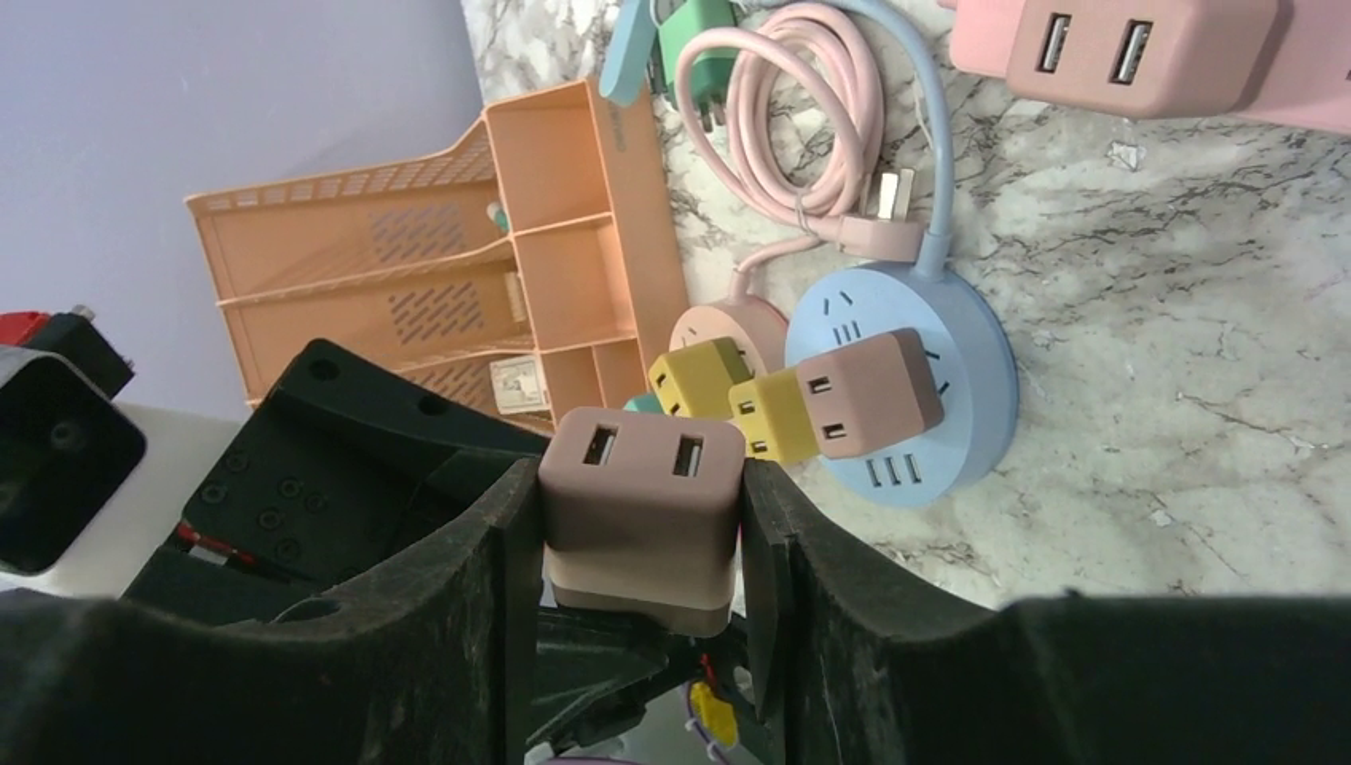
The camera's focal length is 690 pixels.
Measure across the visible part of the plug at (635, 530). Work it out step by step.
Physical span: about 4.3 cm
Opposite edges: (628, 610), (647, 414)
Span in pixels = sqrt((647 - 628)^2 + (610 - 414)^2) = 197 px
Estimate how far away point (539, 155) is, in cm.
46.8
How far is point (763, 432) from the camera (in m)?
0.298
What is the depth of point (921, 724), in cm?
5.5
